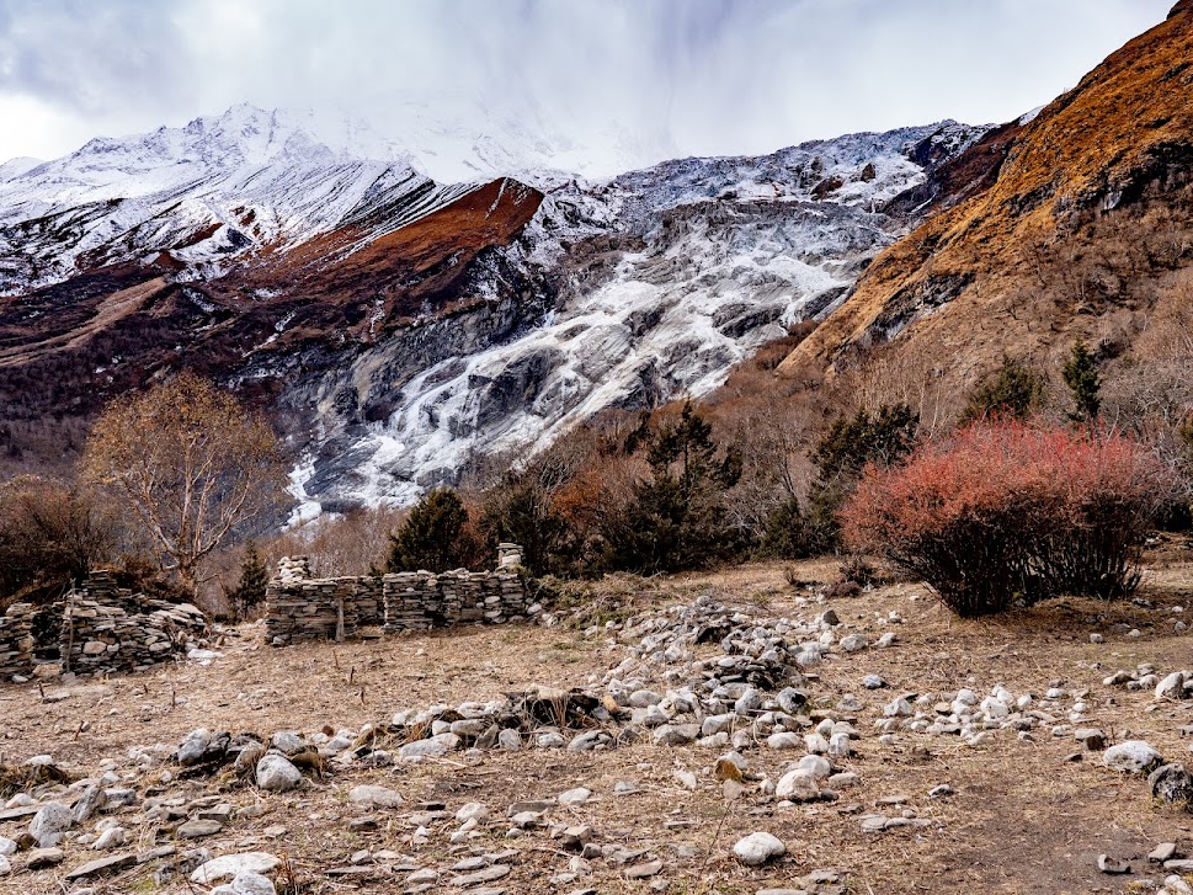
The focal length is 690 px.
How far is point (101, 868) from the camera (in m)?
3.566
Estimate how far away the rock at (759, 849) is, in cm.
355.5
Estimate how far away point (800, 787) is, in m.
4.457
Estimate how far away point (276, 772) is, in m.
4.758
